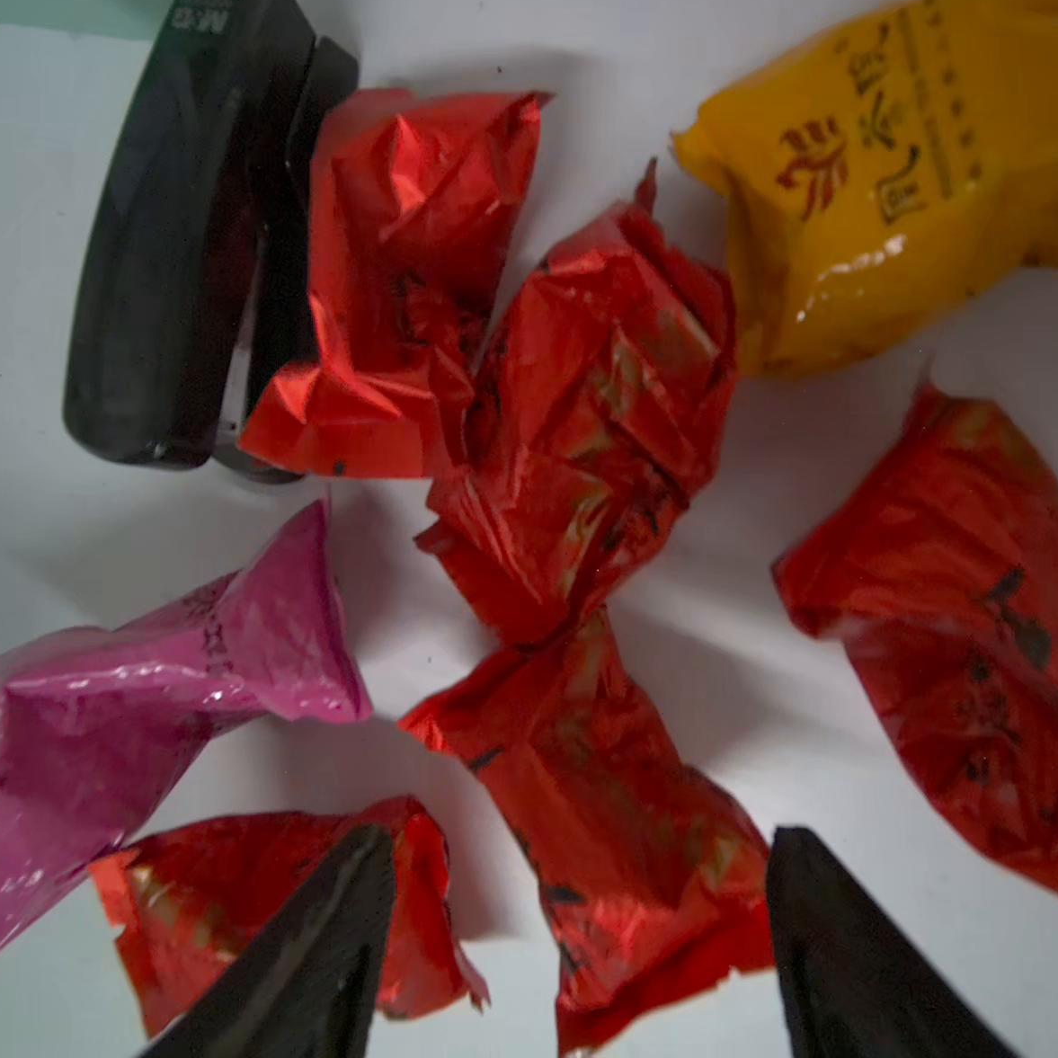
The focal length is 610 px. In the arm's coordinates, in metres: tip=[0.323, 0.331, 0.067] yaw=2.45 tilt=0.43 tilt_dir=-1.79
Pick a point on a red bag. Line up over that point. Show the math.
Red bag: at (624, 801)
Going straight down, the gripper lands at: (591, 785)
Error right in the image ≈ 0.007 m
Error up in the image ≈ -0.005 m
Image right, in the arm's axes = (cos(yaw), sin(yaw)) = (cos(2.45), sin(2.45)) = (-0.770, 0.638)
Image up, in the arm's axes = (-sin(yaw), cos(yaw)) = (-0.638, -0.770)
Move = error right × image right + error up × image up = 0.007 × (-0.770, 0.638) + (-0.005) × (-0.638, -0.770) = (-0.002, 0.008) m
New position = tip + move = (0.323, 0.331) + (-0.002, 0.008) = (0.321, 0.339) m
Distance to move = √((-0.002)² + 0.008²) = 0.008 m
Lined up before the move (within 0.02 m)? 0.008 < 0.02, so yes
